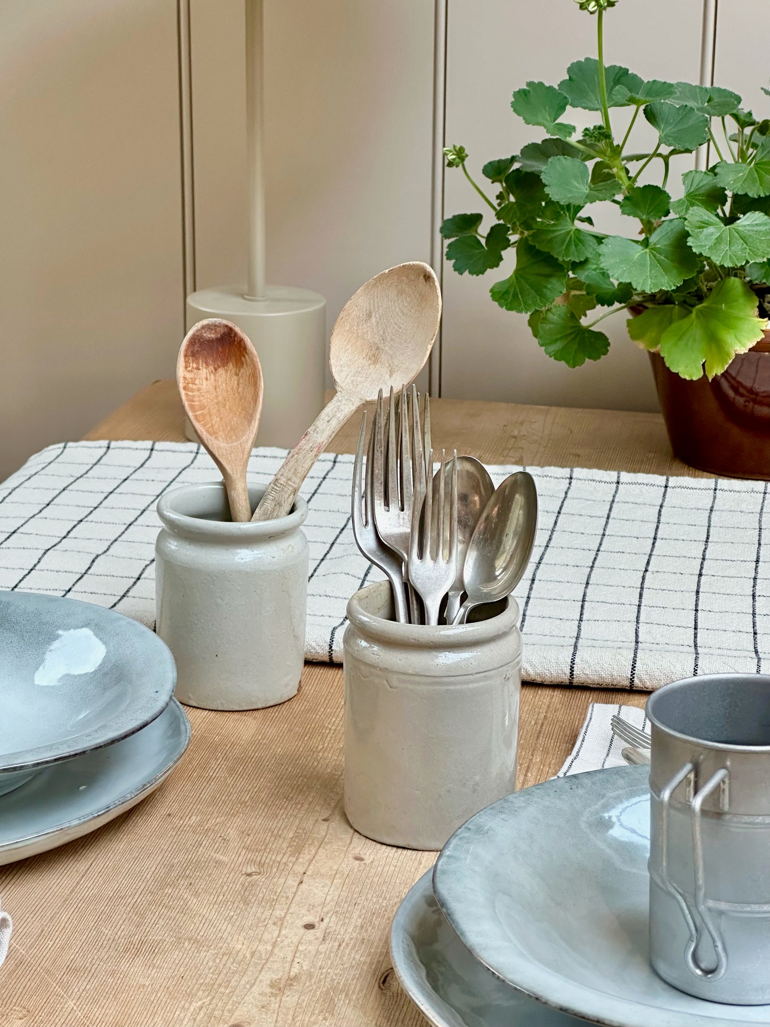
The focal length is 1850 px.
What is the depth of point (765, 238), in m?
1.280
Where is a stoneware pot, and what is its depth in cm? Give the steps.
Pixel: (427, 719)
Edges: (415, 846), (437, 627)
Span in pixels = √((437 − 415)² + (846 − 627)²) = 220 px
Real span ≈ 9.9 cm
Depth = focal length × real span ÷ span in pixels = 1850 × 9.9 ÷ 220 = 83.2 cm
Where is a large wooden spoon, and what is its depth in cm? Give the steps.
Pixel: (364, 364)
Edges: (262, 520), (428, 267)
Span in pixels = √((428 − 262)² + (520 − 267)²) = 303 px
Real span ≈ 17.0 cm
Depth = focal length × real span ÷ span in pixels = 1850 × 17.0 ÷ 303 = 103.8 cm
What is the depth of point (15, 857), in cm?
80.4
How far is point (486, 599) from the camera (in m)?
0.851
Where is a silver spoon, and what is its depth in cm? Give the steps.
Pixel: (466, 516)
Edges: (452, 622), (470, 456)
Span in pixels = √((470 − 452)² + (622 − 456)²) = 167 px
Real span ≈ 8.2 cm
Depth = focal length × real span ÷ span in pixels = 1850 × 8.2 ÷ 167 = 90.8 cm
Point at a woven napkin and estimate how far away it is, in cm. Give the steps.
Pixel: (601, 738)
Edges: (565, 776), (631, 706)
Span in pixels = √((631 − 565)² + (776 − 706)²) = 96 px
Real span ≈ 4.8 cm
Depth = focal length × real span ÷ span in pixels = 1850 × 4.8 ÷ 96 = 92.5 cm
